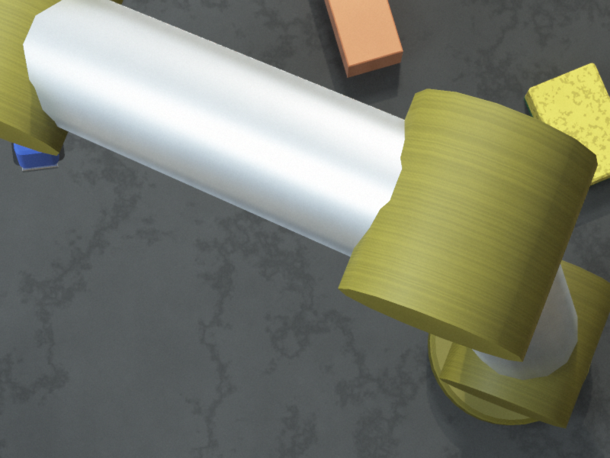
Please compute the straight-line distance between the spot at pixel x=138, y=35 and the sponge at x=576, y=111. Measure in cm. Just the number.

55

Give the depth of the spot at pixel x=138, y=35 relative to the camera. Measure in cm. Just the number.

89

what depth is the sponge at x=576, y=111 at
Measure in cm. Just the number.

135

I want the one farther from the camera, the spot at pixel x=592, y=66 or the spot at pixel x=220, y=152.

spot at pixel x=592, y=66

